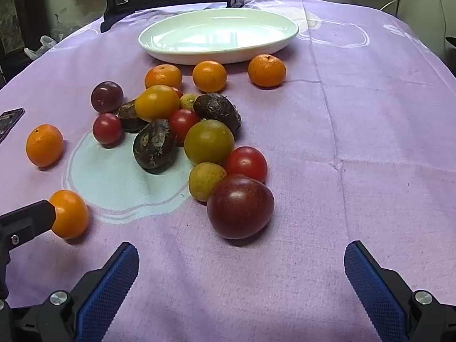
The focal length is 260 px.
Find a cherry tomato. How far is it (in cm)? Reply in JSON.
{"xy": [246, 161], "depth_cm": 17.7}
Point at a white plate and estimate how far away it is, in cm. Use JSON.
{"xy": [225, 35], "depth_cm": 39.6}
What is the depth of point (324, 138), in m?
0.224
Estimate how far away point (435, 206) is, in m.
0.166
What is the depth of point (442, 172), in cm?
18.8
